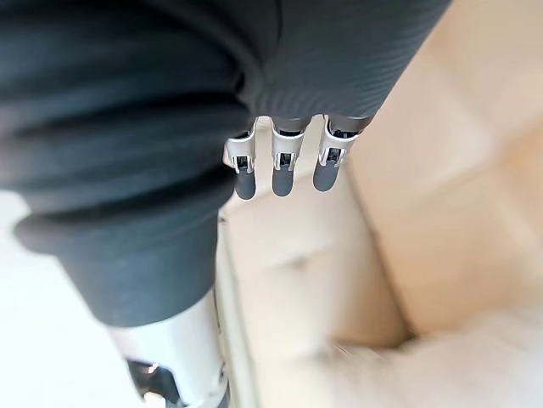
The distance between the lens and the spot at pixel (x=393, y=14) is fifty-nine millimetres.
From the look of it, the spot at pixel (x=109, y=136) is forty-eight millimetres from the camera.
Straight-line distance, the spot at pixel (x=188, y=205) to the spot at pixel (x=93, y=308): thirty-nine millimetres.
The photo places the spot at pixel (x=100, y=313) at a depth of sixty-seven millimetres.
